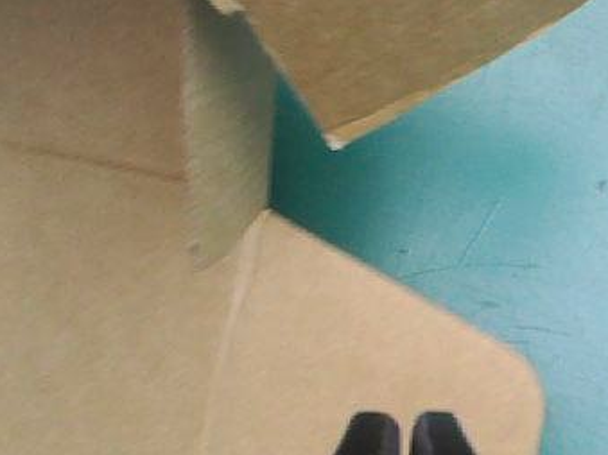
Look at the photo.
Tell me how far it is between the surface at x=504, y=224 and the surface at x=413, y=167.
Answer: The actual distance between the surface at x=504, y=224 and the surface at x=413, y=167 is close to 3.8cm.
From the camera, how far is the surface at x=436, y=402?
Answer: Along the camera's viewing axis, the surface at x=436, y=402 is 27.8cm out.
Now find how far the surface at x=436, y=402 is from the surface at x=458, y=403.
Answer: distance from the surface at x=458, y=403 to the surface at x=436, y=402 is roughly 0.8cm
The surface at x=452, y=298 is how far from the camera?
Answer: The camera sees the surface at x=452, y=298 at a depth of 29.9cm.
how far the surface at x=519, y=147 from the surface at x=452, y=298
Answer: The Euclidean distance from the surface at x=519, y=147 to the surface at x=452, y=298 measures 5.8cm.
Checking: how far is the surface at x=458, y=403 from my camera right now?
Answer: The surface at x=458, y=403 sits 28.1cm from the camera.
